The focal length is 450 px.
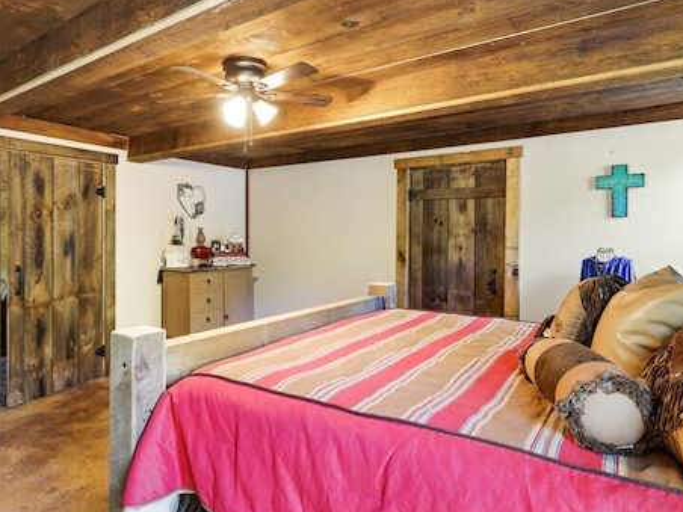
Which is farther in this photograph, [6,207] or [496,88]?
[6,207]

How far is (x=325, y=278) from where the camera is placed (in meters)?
4.68

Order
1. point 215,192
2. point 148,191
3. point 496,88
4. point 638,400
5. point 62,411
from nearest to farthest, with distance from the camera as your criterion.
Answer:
point 638,400 < point 496,88 < point 62,411 < point 148,191 < point 215,192

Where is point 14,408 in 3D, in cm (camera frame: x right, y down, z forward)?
(-234, 109, 301)

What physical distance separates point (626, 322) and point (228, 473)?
125 centimetres

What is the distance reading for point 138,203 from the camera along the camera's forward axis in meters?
3.95

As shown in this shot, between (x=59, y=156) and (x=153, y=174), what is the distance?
0.89m

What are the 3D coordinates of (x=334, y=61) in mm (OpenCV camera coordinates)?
(-42, -976, 2245)

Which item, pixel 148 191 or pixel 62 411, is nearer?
pixel 62 411

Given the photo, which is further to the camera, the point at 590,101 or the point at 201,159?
the point at 201,159

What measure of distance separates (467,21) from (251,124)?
1.60 meters

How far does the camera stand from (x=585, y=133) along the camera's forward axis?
3.55m

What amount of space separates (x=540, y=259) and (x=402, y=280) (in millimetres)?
1117

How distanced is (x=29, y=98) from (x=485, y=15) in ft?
7.08

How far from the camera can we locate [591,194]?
356 cm

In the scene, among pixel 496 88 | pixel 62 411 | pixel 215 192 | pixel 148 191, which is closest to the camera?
pixel 496 88

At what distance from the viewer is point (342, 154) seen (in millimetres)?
4519

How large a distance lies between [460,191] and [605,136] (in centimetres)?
110

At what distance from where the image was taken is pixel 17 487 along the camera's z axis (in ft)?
6.75

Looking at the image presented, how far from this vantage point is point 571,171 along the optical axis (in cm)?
361

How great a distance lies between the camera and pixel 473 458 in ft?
3.53

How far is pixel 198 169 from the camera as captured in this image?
4.55 m

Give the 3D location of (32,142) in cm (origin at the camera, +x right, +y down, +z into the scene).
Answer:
(-232, -85, 312)
